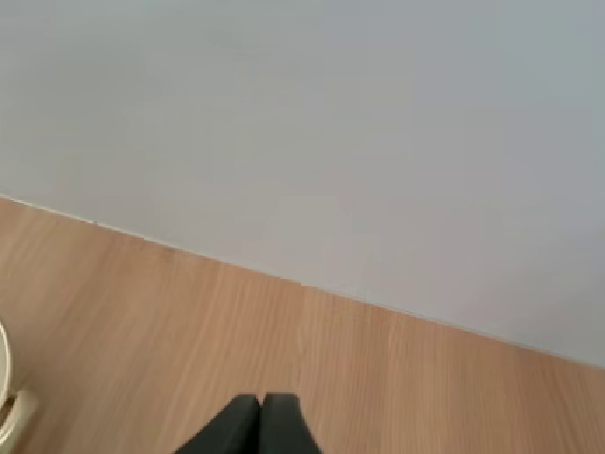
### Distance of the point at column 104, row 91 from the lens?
about 41.5 cm

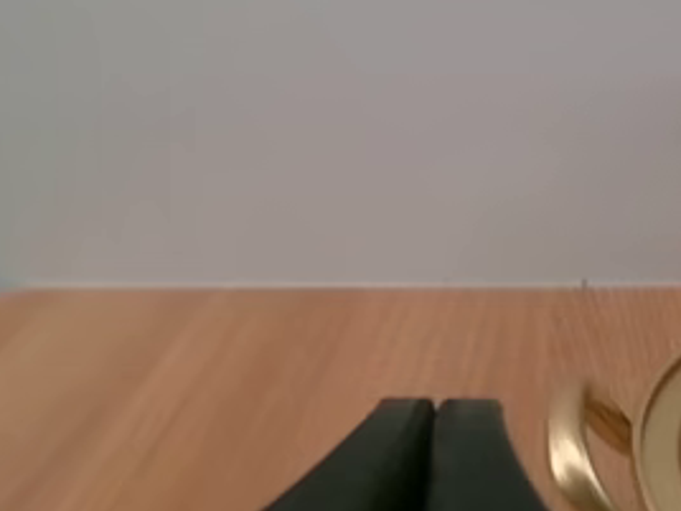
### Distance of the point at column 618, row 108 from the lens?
about 45.5 cm

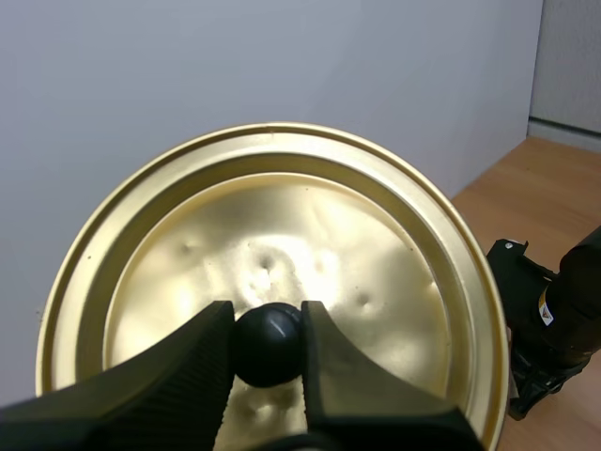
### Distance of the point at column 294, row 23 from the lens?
about 35.2 cm

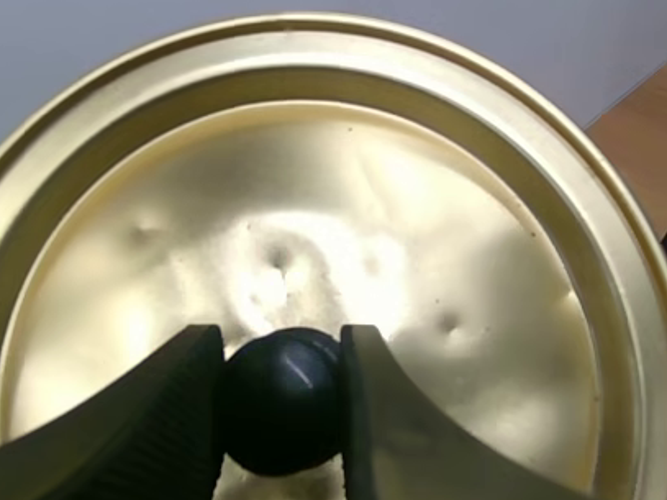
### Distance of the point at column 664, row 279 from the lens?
about 13.4 cm

